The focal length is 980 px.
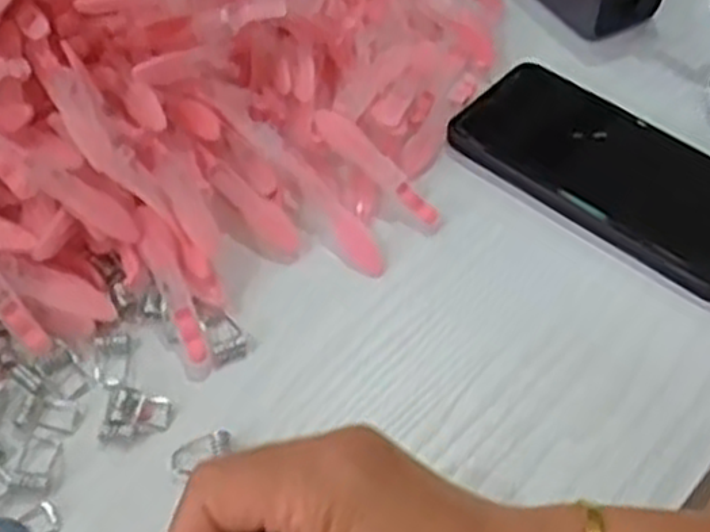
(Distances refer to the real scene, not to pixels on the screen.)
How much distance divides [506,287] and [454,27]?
0.172m

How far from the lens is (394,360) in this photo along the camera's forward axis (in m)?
0.411

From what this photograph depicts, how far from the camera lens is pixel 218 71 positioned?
18.37 inches

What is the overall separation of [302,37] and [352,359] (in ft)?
0.591

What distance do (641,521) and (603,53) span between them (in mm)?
309

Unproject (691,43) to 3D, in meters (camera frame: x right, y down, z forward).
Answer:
(0.193, -0.127, 0.551)

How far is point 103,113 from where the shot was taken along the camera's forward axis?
0.430 metres

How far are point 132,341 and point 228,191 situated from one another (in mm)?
84

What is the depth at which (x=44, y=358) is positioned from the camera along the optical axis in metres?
0.401

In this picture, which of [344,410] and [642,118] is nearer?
[344,410]

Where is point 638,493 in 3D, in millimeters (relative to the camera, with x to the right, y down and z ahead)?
(108, 86, 373)

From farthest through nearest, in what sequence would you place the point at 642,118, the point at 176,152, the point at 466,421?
1. the point at 642,118
2. the point at 176,152
3. the point at 466,421

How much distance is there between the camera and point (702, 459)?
15.04 inches

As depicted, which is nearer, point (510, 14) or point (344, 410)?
point (344, 410)

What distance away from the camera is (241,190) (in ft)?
1.487

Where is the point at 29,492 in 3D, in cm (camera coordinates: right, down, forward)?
(-11.9, 8.3, 37.2)

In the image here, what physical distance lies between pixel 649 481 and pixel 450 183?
172mm

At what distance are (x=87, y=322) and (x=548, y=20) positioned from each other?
0.314 m

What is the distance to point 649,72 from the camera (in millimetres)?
541

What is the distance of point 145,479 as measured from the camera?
0.378m

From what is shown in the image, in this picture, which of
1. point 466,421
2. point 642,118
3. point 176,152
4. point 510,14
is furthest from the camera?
point 510,14

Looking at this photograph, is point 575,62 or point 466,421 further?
point 575,62

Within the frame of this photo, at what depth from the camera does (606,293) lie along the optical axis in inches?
17.21
